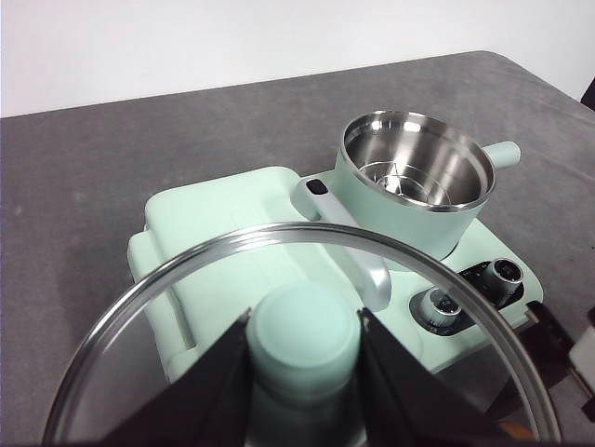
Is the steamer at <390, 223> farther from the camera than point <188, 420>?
Yes.
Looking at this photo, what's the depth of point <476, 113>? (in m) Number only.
0.795
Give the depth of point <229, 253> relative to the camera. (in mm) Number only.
177
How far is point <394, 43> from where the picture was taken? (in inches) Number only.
34.0
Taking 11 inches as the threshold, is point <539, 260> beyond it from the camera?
Yes.
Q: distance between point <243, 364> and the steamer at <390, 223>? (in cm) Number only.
30.6
